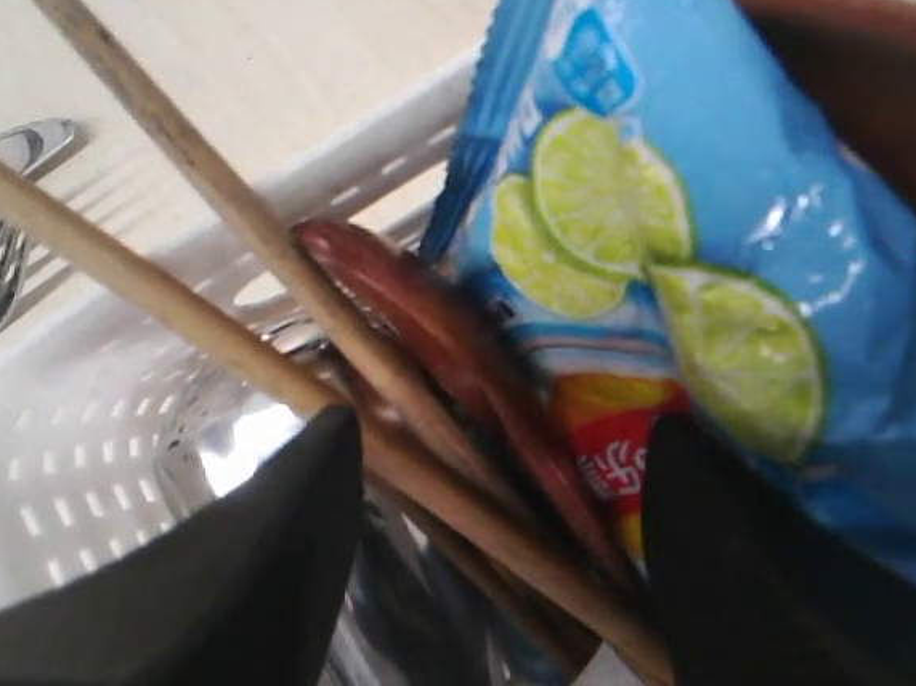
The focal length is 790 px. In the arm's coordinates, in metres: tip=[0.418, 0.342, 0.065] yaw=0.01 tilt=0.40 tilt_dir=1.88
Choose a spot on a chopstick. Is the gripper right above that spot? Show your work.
Chopstick: at (393, 457)
Spot straight below the gripper: (492, 491)
Offset right in the image ≈ -0.014 m
Offset up in the image ≈ 0.005 m
Image right, in the arm's axes = (cos(yaw), sin(yaw)) = (cos(0.01), sin(0.01)) = (1.000, 0.010)
Image up, in the arm's axes = (-sin(yaw), cos(yaw)) = (-0.010, 1.000)
Move = offset right * image right + offset up * image up = -0.014 * (1.000, 0.010) + 0.005 * (-0.010, 1.000) = (-0.014, 0.005) m
New position = tip + move = (0.418, 0.342) + (-0.014, 0.005) = (0.404, 0.347) m
Length of the move = sqrt((-0.014)^2 + 0.005^2) = 0.015 m
Lined up (within 0.02 m)? 0.015 < 0.02, so yes
